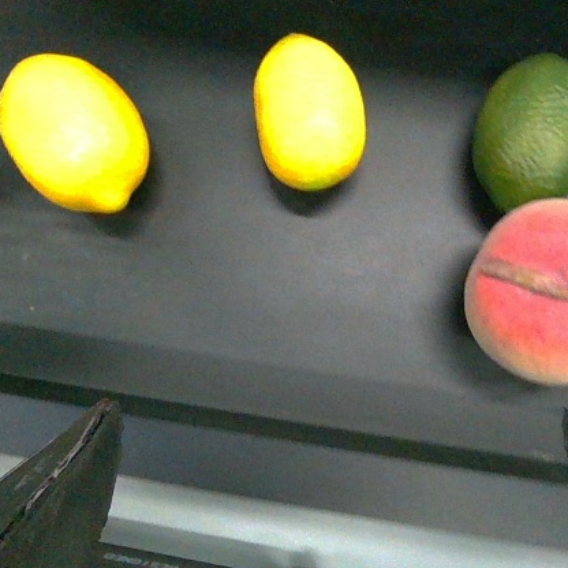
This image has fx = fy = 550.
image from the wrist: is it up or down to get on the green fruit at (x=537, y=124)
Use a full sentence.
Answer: For pointing at the green fruit at (x=537, y=124), the required shift in the wrist image is up.
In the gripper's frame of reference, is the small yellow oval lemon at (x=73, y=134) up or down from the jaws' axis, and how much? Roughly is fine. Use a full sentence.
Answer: From the hand camera's perspective, the small yellow oval lemon at (x=73, y=134) is offset from the gripper centerline by 1 centimetre up.
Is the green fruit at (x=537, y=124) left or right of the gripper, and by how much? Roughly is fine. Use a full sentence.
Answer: I need to move sideways to line up with the green fruit at (x=537, y=124), and the move is 10 centimetres to the right.
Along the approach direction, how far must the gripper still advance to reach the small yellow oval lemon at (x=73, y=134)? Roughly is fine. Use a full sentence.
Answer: Moving straight along its axis, the tool tip reaches the level of the small yellow oval lemon at (x=73, y=134) after 18 centimetres.
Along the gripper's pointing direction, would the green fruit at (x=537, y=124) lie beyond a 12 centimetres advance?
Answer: Yes.
